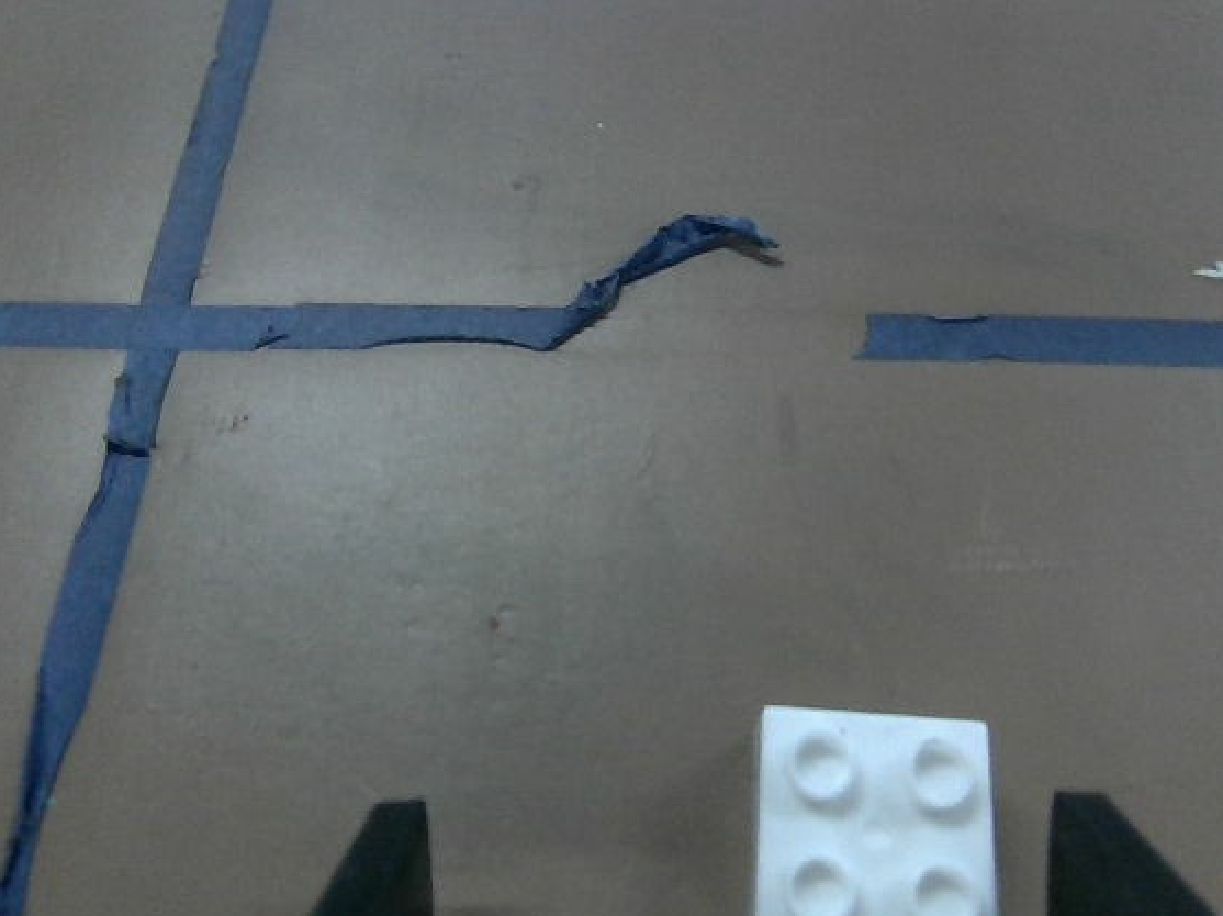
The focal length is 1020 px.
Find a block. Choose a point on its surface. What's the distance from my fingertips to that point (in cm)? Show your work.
Where the fingertips would meet: pixel (733, 822), depth ≈ 16.0 cm
Block: pixel (877, 844), depth ≈ 13.8 cm
Ahead = object depth − fingertip depth = 13.8 − 16.0 = -2.2 cm
Right of the fingertips ≈ 1.8 cm
Down from the fingertips ≈ -0.5 cm
Distance = √(ahead² + right² + down²) = √((-2.2)² + 1.8² + (-0.5)²) = 2.9 cm
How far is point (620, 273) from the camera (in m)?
0.20
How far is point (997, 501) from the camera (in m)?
0.18
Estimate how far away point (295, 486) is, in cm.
18.3
